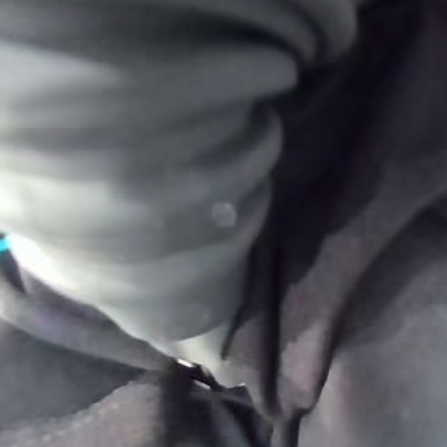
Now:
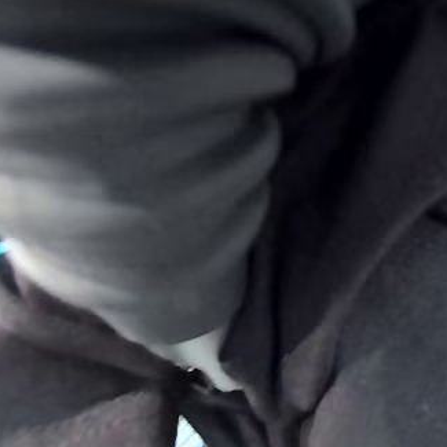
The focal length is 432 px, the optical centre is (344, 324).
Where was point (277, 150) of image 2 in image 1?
on the gripper
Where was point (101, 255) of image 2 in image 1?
moved
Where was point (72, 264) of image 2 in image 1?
moved
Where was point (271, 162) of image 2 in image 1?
on the gripper
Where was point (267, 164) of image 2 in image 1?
on the gripper
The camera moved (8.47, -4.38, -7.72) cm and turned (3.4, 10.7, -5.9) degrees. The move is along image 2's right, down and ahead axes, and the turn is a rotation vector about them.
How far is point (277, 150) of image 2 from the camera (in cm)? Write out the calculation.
Same point in image 1: it moves with the camera, so can't triangulate
Estimated depth ≈ 7.4 cm
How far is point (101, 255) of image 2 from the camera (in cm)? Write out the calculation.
Same point in image 1: it moved, so can't triangulate
Estimated depth ≈ 7.3 cm
